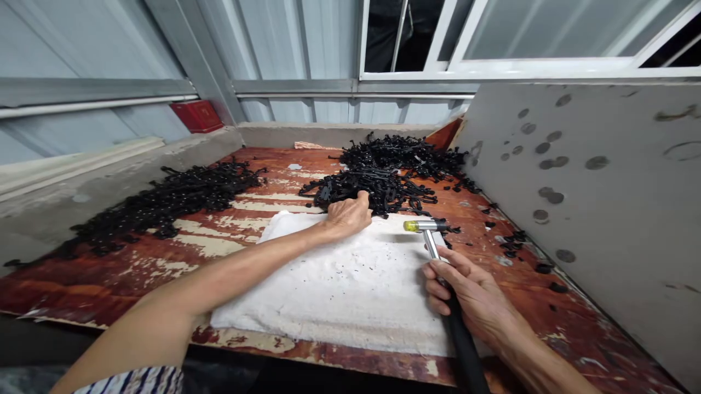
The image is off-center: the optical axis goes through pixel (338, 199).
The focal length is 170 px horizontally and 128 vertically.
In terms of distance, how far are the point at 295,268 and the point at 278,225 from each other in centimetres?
13.1

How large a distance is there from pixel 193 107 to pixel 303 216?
718mm

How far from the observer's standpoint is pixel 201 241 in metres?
0.35

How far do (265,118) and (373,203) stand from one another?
2.775 feet

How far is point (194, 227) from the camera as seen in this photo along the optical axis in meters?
0.38

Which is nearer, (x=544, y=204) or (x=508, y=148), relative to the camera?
(x=544, y=204)

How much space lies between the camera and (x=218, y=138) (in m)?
0.69

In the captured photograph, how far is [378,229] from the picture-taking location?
1.130ft

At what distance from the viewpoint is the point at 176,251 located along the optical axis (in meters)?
0.33

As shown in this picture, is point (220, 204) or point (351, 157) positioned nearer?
point (220, 204)

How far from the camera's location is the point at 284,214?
39.1cm

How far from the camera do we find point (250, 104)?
31.37 inches

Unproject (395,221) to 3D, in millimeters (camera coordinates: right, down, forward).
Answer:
(121, 63, 361)

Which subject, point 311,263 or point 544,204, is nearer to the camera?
point 311,263

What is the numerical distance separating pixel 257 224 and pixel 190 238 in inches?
5.31

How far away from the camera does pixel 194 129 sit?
683 mm

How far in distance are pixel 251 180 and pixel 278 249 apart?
39.9 centimetres

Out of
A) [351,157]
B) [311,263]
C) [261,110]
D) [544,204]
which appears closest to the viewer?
[311,263]

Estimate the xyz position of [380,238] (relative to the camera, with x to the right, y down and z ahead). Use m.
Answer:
(0.080, 0.101, 0.323)

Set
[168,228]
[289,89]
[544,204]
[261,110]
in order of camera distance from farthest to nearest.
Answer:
[261,110], [289,89], [168,228], [544,204]

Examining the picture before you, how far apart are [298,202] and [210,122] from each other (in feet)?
2.12

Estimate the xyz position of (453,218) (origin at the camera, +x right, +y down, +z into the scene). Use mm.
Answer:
(269, 61, 398)

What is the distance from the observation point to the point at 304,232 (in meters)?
0.25
